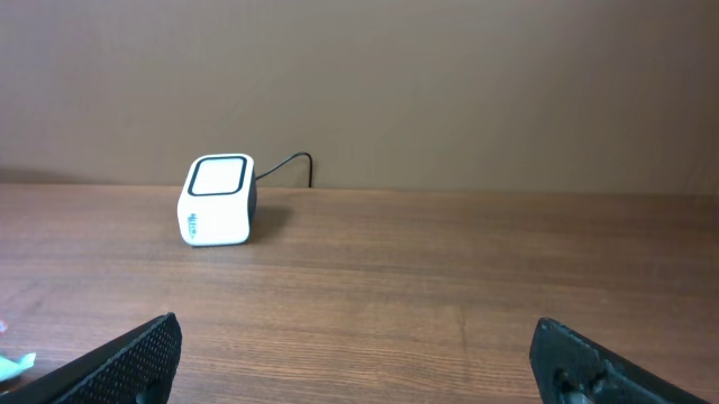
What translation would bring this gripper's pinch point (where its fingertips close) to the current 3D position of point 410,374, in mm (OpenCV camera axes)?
(45, 108, 204)

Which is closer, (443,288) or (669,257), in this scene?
(443,288)

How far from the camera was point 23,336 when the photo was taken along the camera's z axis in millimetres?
345

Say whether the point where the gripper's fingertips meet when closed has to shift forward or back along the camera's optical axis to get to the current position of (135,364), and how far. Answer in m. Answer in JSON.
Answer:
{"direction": "back", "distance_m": 0.019}

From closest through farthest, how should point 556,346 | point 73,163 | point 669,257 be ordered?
point 556,346
point 669,257
point 73,163

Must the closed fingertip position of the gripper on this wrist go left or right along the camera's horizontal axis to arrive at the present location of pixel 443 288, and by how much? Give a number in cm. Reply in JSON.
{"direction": "right", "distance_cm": 9.5}

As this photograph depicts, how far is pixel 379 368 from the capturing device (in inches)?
11.96

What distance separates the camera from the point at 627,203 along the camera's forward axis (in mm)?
570

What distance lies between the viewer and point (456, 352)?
0.317 m

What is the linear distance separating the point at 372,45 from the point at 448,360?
436 mm

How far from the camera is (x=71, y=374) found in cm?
6.3

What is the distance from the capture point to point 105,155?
26.12 inches

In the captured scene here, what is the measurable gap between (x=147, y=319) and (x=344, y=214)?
287 millimetres

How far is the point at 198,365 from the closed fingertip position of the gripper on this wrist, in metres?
0.276

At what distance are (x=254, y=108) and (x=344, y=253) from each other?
0.979 ft

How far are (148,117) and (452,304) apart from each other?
1.889 feet

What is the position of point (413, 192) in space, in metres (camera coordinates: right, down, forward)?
(0.099, -0.015, 0.620)

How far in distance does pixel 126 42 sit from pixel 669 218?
2.832 ft

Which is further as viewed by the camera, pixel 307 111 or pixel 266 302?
pixel 307 111

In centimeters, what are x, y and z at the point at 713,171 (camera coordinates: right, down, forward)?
(56.9, -4.8, 57.5)

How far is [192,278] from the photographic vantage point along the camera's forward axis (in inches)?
16.56

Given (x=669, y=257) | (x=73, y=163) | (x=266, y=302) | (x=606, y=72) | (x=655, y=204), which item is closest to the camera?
(x=266, y=302)

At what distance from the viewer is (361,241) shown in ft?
1.585

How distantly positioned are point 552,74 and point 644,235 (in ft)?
0.844

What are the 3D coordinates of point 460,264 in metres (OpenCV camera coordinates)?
(0.124, 0.075, 0.435)

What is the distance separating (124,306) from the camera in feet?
1.239

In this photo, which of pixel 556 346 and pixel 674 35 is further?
pixel 674 35
